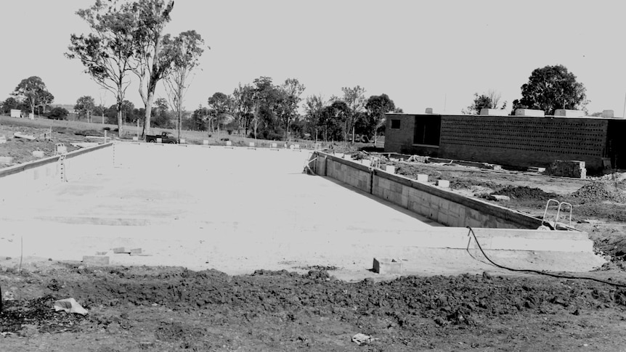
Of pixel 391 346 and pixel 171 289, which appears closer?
pixel 391 346

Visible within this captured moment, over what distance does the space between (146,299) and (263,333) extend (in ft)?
5.96

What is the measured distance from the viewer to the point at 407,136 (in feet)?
144

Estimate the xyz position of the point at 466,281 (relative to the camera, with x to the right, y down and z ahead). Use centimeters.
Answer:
(230, 159, 842)

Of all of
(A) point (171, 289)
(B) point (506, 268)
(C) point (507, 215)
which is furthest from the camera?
(C) point (507, 215)

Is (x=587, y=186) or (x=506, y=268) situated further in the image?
(x=587, y=186)

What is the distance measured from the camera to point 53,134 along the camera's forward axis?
4134cm

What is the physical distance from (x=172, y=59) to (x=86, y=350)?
44088 millimetres

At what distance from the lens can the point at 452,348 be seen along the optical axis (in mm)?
6090

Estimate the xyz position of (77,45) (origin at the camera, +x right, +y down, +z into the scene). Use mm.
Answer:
(-18977, -10527, 45312)

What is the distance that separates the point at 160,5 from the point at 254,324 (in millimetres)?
43682

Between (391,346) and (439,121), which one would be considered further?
(439,121)

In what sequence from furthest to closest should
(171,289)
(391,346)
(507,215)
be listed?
(507,215) > (171,289) > (391,346)

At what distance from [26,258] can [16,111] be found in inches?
2636

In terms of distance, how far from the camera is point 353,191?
23281 millimetres

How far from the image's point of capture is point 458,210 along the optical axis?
49.5ft

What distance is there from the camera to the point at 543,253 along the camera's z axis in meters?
10.7

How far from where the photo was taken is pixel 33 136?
37.2 metres

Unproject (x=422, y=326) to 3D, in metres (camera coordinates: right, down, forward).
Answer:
(1.31, 1.80, 6.74)

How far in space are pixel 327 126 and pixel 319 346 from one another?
5629 centimetres

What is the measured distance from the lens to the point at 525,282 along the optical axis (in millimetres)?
8516

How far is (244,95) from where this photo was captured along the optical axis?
64.5 m

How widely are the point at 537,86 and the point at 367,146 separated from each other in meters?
22.2
